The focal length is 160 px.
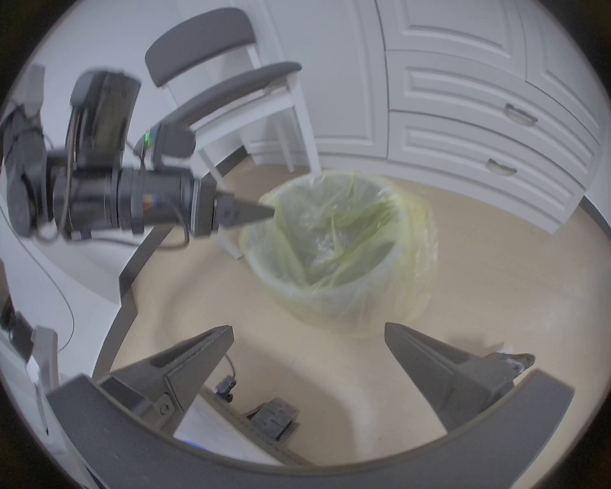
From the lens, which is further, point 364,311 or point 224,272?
point 224,272

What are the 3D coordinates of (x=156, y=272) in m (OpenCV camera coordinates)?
(-0.755, 0.140, 0.650)

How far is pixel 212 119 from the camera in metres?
0.243

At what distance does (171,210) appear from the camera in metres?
0.113

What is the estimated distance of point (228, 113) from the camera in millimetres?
249

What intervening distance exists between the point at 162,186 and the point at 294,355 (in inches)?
15.49

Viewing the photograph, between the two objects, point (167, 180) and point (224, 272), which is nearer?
point (167, 180)

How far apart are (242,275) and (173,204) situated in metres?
0.426

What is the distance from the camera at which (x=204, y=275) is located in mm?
548

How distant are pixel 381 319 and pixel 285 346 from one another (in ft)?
0.860

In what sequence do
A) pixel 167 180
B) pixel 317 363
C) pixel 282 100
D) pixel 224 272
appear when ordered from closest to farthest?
pixel 167 180 → pixel 282 100 → pixel 317 363 → pixel 224 272

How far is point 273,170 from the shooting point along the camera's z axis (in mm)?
859

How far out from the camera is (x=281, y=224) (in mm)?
304

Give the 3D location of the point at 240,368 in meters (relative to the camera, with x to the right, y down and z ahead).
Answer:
(-0.165, 0.311, 0.341)

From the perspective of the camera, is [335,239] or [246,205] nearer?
[246,205]

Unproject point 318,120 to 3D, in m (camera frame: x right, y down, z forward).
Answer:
(0.048, -0.485, 0.548)

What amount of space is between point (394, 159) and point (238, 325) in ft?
2.466

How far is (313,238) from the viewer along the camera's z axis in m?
0.359

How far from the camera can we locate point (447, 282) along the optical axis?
1.085 feet

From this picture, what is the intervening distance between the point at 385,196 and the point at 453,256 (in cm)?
33.8

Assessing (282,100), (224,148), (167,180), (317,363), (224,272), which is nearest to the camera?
(167,180)

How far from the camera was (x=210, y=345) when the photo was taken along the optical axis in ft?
0.202

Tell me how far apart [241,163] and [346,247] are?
108.9 centimetres
